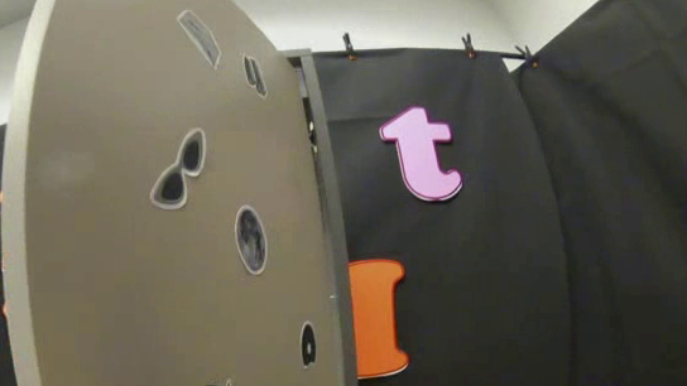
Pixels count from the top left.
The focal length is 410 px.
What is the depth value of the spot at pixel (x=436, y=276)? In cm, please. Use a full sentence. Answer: The depth of the spot at pixel (x=436, y=276) is 88 centimetres.
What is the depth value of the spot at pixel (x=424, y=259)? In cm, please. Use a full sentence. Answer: The depth of the spot at pixel (x=424, y=259) is 89 centimetres.
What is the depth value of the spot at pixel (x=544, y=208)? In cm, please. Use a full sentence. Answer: The depth of the spot at pixel (x=544, y=208) is 92 centimetres.
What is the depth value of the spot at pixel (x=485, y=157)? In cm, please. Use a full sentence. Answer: The depth of the spot at pixel (x=485, y=157) is 96 centimetres.
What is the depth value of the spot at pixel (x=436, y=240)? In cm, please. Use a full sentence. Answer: The depth of the spot at pixel (x=436, y=240) is 91 centimetres.
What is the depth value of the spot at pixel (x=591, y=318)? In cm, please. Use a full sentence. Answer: The depth of the spot at pixel (x=591, y=318) is 79 centimetres.
